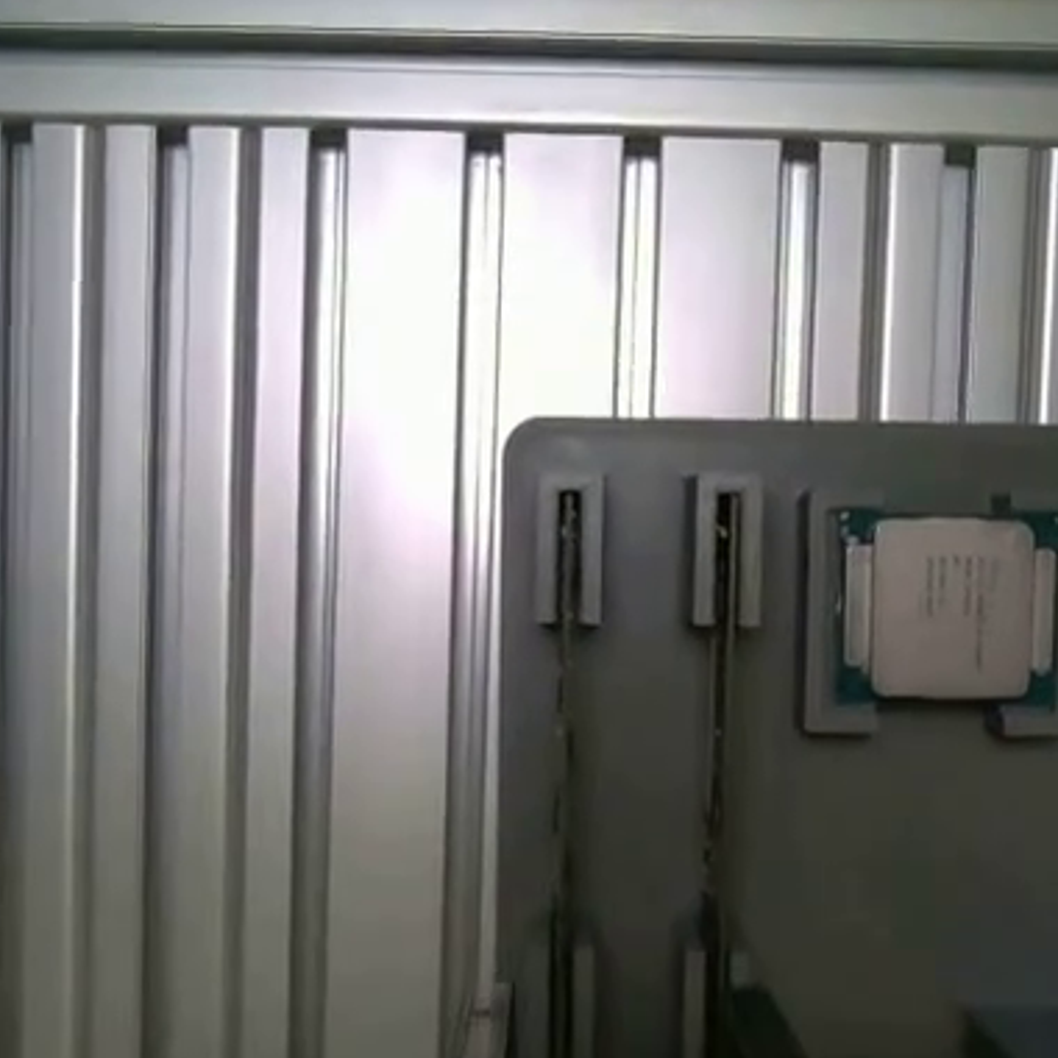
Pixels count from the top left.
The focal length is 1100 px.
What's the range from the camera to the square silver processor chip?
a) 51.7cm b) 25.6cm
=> b
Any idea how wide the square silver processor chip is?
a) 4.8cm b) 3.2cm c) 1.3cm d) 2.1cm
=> a
